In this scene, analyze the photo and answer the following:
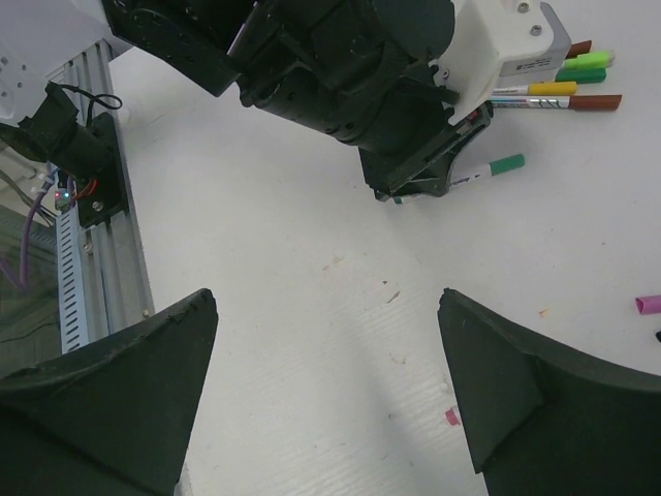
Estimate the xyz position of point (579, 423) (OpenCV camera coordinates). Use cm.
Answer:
(4.1, 2.9, 6.6)

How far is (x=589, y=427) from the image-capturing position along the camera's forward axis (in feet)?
0.209

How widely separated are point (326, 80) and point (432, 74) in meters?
0.102

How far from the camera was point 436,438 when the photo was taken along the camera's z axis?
30.2 centimetres

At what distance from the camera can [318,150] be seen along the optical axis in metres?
0.452

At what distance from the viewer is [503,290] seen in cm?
33.0

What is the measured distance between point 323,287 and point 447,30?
24.7 centimetres

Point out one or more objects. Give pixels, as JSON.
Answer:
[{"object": "pink cap", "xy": [648, 304]}]

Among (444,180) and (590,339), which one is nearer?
(590,339)

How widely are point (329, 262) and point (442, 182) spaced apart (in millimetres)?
128

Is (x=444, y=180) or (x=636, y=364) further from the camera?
(x=444, y=180)

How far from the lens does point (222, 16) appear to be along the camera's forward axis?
197mm

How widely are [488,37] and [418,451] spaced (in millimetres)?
283

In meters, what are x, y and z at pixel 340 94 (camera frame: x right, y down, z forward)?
(0.005, -0.086, 0.220)

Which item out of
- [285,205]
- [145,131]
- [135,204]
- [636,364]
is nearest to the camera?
[636,364]

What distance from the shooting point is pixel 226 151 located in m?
0.500

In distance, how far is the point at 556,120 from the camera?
37.6 cm

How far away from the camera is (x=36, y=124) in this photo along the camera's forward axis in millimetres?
451
